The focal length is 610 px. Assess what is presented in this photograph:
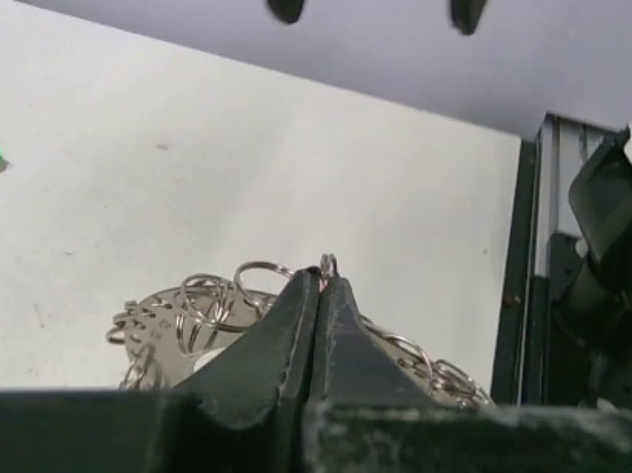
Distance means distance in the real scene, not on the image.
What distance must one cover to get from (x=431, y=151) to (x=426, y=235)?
0.413 feet

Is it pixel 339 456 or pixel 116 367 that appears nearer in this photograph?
pixel 339 456

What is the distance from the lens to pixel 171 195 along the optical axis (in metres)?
0.50

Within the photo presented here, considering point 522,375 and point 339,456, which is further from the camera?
point 522,375

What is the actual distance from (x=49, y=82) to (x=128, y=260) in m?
0.27

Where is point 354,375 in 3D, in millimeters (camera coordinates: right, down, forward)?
(5, 20, 86)

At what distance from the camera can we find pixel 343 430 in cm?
3.3

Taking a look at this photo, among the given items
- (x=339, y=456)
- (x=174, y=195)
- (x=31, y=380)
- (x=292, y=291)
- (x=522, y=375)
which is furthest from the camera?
(x=174, y=195)

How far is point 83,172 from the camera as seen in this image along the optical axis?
1.682 feet

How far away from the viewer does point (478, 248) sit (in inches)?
19.71

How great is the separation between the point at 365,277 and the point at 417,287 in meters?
0.04

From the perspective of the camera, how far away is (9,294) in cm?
41.5

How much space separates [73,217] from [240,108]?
21.1 cm

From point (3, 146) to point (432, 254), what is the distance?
0.38 m

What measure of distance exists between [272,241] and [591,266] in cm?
23.4

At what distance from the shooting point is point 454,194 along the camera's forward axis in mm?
549

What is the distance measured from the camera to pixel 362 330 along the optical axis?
106 mm

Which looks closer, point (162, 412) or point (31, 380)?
point (162, 412)

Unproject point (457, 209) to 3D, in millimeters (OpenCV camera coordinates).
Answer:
(126, -24, 535)

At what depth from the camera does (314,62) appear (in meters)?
0.71

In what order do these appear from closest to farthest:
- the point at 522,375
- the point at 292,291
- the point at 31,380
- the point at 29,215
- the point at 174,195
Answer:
the point at 292,291
the point at 31,380
the point at 522,375
the point at 29,215
the point at 174,195

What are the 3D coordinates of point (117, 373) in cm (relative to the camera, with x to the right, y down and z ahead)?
(-12.2, 8.5, 37.9)

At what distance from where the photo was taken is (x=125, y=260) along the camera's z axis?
1.469 feet
